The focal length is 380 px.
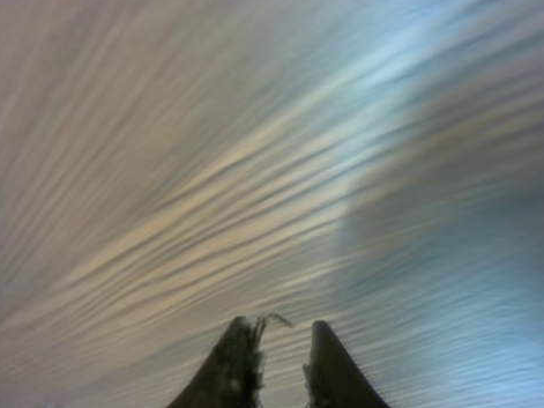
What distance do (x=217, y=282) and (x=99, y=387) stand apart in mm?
165

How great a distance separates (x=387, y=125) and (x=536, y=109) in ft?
0.167

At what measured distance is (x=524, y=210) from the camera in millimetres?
134

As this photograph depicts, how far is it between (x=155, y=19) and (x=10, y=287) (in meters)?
0.253

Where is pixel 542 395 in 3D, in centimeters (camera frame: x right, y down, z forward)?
(11.3, 8.0, 15.0)

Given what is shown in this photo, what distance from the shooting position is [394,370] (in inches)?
6.96

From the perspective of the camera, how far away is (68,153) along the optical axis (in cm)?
23.3

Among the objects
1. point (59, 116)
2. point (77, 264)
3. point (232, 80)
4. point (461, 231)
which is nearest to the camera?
point (461, 231)

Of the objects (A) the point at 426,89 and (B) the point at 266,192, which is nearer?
(A) the point at 426,89

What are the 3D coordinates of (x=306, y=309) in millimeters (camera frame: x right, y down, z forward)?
(18, 53, 189)

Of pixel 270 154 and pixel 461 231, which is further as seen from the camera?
pixel 270 154

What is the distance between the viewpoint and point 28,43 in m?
0.222

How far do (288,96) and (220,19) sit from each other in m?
0.046

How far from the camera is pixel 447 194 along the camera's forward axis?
5.69 inches

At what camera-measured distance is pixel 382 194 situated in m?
0.156

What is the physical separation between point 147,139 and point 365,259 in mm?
129

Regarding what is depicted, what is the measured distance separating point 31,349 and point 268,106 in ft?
0.992

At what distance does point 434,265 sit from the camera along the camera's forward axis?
15.4 cm

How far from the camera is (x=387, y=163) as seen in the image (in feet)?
0.497

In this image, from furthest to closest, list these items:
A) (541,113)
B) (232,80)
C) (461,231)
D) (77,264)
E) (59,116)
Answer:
1. (77,264)
2. (59,116)
3. (232,80)
4. (461,231)
5. (541,113)

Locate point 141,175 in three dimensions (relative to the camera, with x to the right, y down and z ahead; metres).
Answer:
(-0.072, -0.016, 0.212)

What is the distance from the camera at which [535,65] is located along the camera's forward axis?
12.1 cm

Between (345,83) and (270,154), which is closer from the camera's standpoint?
(345,83)
